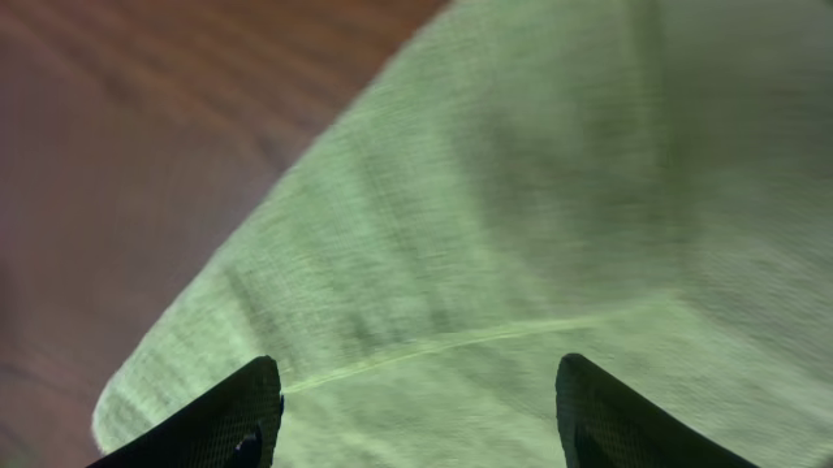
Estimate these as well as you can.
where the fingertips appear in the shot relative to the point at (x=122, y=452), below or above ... above
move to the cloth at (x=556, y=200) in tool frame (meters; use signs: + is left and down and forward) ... (-0.051, -0.019, 0.069)
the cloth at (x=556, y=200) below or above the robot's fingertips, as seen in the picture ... above
